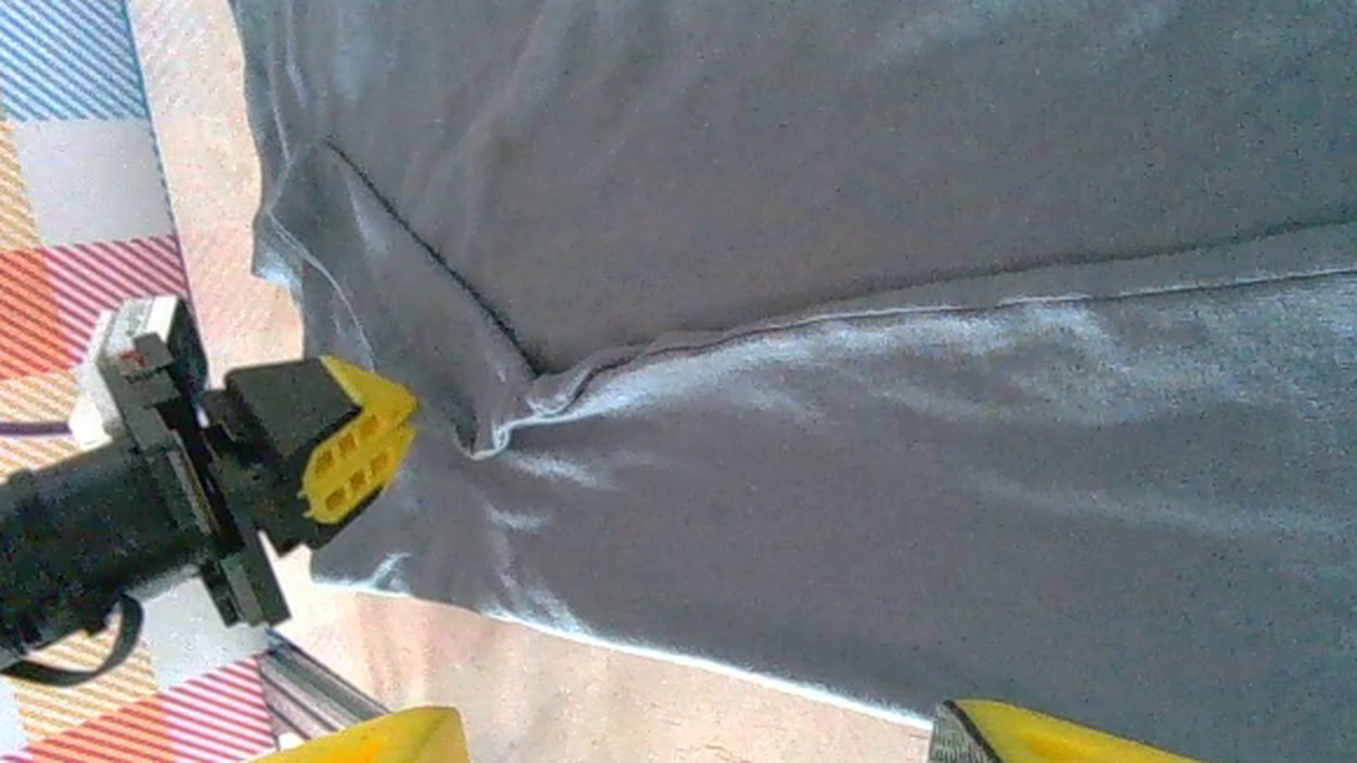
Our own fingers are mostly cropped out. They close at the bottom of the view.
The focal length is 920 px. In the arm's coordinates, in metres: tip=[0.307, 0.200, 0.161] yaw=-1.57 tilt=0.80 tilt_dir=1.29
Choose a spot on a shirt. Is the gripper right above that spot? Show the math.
Shirt: at (930, 497)
Spot straight below the gripper: (1191, 431)
Offset right in the image ≈ -0.063 m
Offset up in the image ≈ -0.031 m
Image right, in the arm's axes = (cos(yaw), sin(yaw)) = (cos(-1.57), sin(-1.57)) = (0.001, -1.000)
Image up, in the arm's axes = (-sin(yaw), cos(yaw)) = (1.000, 0.001)
Move = offset right × image right + offset up × image up = -0.063 × (0.001, -1.000) + (-0.031) × (1.000, 0.001) = (-0.031, 0.063) m
Goal = tip + move = (0.307, 0.200) + (-0.031, 0.063) = (0.276, 0.263) m
Length of the move = √((-0.031)² + 0.063²) = 0.070 m
Lined up (within 0.02 m)? 0.070 ≥ 0.02, so no
